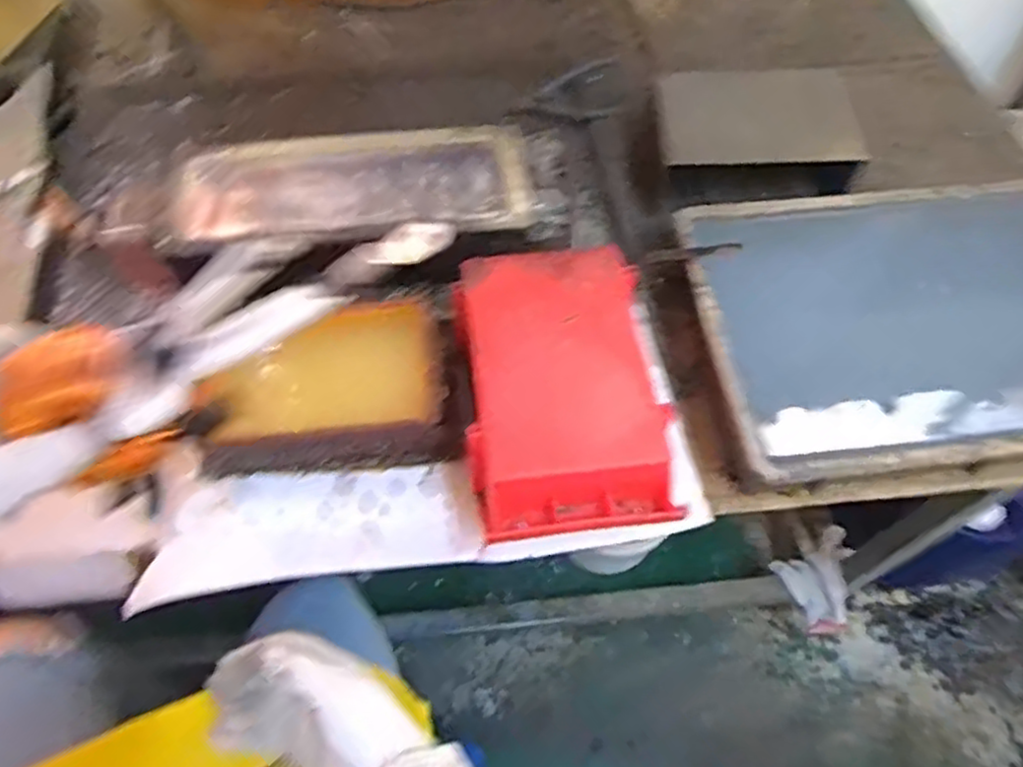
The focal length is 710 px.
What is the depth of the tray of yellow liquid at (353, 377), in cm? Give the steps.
Opposite edges: (201, 390), (470, 375)
Real size ≈ 23.6 cm
Size in the image = √((470 − 201)² + (390 − 375)²) = 269 px
Distance from the camera = focal length × real size ÷ size in the image = 710 × 23.6 ÷ 269 = 62.3 cm
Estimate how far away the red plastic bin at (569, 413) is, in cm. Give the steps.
Opposite edges: (545, 252), (580, 530)
Real size ≈ 22.7 cm
Size in the image = √((580 − 545)² + (530 − 252)²) = 280 px
Distance from the camera = focal length × real size ÷ size in the image = 710 × 22.7 ÷ 280 = 57.6 cm
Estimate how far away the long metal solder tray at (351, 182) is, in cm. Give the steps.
Opposite edges: (170, 201), (531, 180)
Real size ≈ 35.1 cm
Size in the image = √((531 − 170)² + (201 − 180)²) = 362 px
Distance from the camera = focal length × real size ÷ size in the image = 710 × 35.1 ÷ 362 = 68.8 cm
